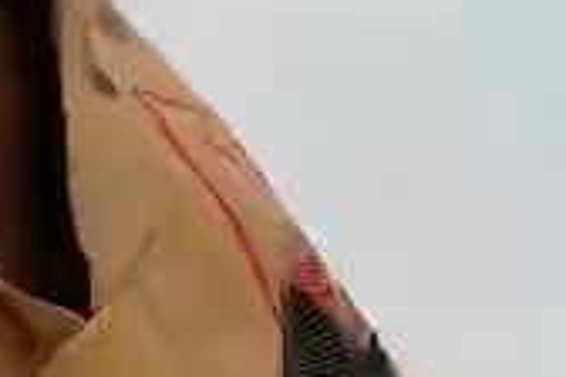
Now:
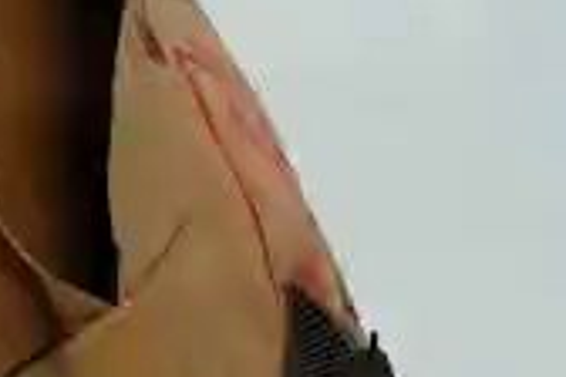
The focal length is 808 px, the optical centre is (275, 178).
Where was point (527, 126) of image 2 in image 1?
[489, 114]
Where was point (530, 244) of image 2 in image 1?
[475, 231]
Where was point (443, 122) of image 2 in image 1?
[408, 98]
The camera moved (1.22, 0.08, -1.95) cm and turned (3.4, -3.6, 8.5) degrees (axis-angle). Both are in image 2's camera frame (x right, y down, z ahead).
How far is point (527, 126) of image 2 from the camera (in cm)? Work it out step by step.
Match in image 1: (489, 114)
Lens distortion: small
Without the rotation = (489, 114) rotated by (-3.4, 3.6, -8.5) degrees = (535, 126)
Parallax in x = 535 - 527 = 8 px, too small to triangulate
Estimated depth ≈ 178.1 cm
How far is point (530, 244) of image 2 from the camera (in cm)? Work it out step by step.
Match in image 1: (475, 231)
Lens distortion: small
Without the rotation = (475, 231) rotated by (-3.4, 3.6, -8.5) degrees = (540, 246)
Parallax in x = 540 - 530 = 10 px
Pixels from centre = 540 - 275 = 265 px
Depth = (focal length * move right - pixels from centre * move ahead) / parallax = (808 * 1.22 - 265 * (-1.95)) / 10 = (985.76 - (-516.75)) / 10 = 1502.51 / 10 = 150.3 cm
